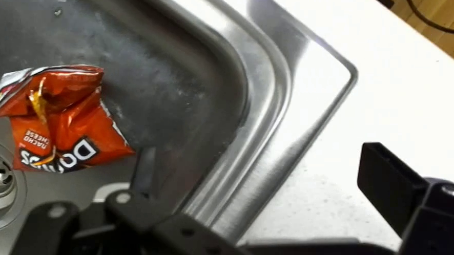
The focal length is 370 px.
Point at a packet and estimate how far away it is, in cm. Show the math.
Location: (67, 136)
Edge pixels: (41, 67), (66, 172)
Span in the image = √((66 − 41)² + (172 − 67)²) = 108 px
Actual span ≈ 10.5 cm
Depth = focal length × actual span / span in the image = 370 × 10.5 / 108 = 36.0 cm
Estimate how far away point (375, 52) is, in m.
0.26
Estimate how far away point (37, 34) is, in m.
0.39
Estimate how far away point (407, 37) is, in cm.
26.0
